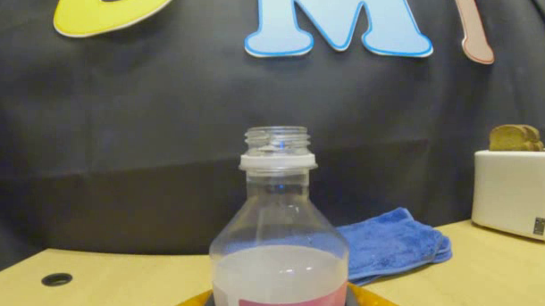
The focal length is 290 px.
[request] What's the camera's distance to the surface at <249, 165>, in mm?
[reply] 117
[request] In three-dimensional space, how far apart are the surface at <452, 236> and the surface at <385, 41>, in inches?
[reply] 18.2
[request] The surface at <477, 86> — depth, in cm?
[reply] 54.1
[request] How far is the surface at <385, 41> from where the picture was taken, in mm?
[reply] 512
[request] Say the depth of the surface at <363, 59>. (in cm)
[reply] 50.8
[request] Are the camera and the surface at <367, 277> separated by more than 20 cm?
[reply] Yes.
